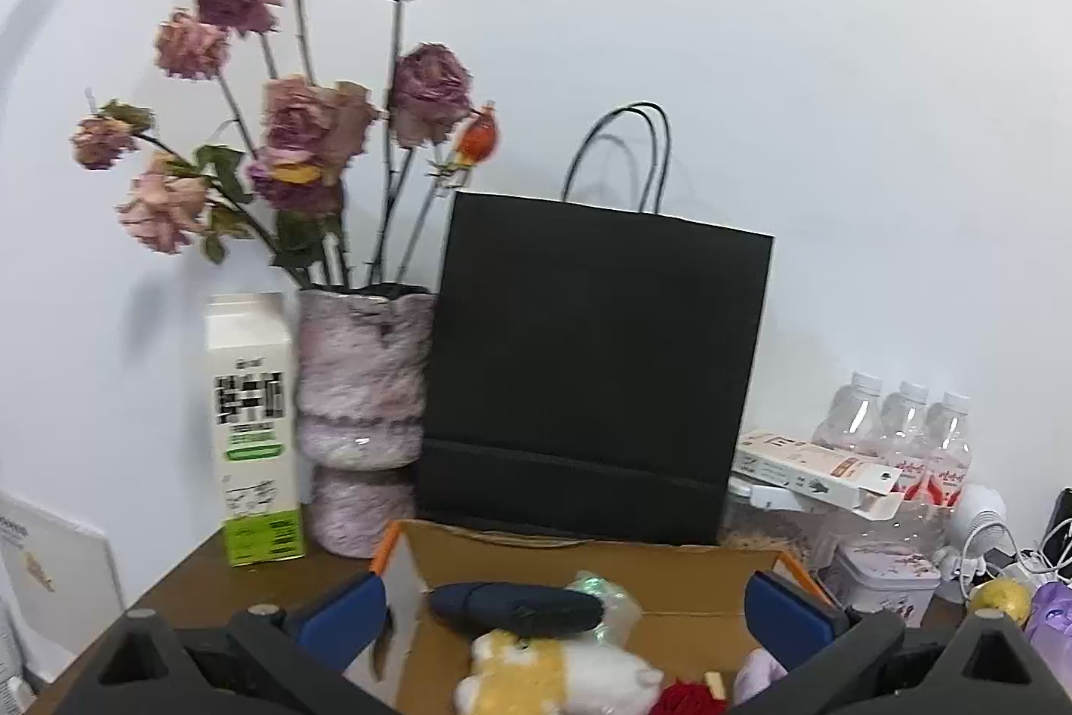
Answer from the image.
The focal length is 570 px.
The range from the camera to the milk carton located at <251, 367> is 405 millimetres.
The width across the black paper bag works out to 252 millimetres.
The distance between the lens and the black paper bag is 433 millimetres.
